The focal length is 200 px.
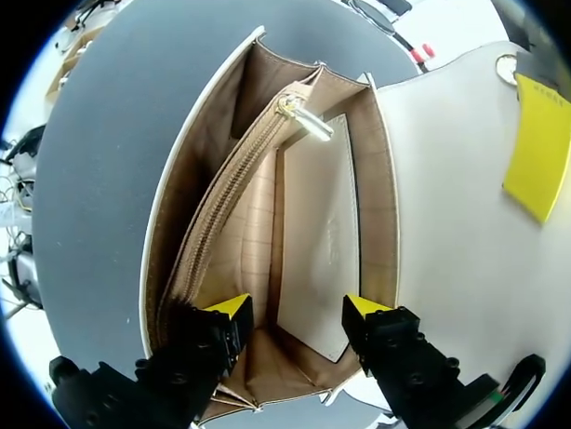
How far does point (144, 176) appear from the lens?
13.8 cm

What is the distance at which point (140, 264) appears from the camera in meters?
0.136

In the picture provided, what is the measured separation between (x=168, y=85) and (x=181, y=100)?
0.094 ft

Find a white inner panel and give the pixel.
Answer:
(316, 234)

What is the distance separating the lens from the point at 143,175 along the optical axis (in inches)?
5.43

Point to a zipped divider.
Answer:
[234, 187]

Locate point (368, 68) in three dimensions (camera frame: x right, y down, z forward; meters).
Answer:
(0.143, -0.267, 0.258)

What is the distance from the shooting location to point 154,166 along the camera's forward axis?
0.142m

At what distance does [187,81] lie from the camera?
0.487ft

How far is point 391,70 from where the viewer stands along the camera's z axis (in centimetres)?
29.3

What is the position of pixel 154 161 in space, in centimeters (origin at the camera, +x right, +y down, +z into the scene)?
(-11.6, -4.8, 14.2)

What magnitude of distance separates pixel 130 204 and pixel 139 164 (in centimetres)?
3.6

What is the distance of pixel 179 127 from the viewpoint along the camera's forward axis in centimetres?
15.0

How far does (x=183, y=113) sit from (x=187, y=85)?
0.118 feet

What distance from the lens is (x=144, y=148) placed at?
137mm

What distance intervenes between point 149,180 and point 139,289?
3.90 inches
